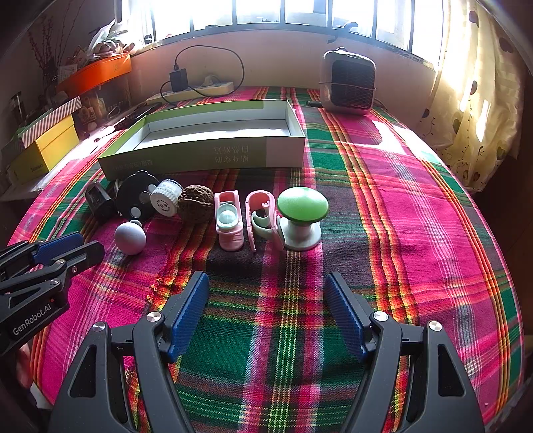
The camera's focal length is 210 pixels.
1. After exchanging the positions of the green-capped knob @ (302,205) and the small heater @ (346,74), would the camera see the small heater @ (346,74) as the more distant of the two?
no
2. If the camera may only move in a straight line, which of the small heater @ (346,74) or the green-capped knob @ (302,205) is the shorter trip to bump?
the green-capped knob
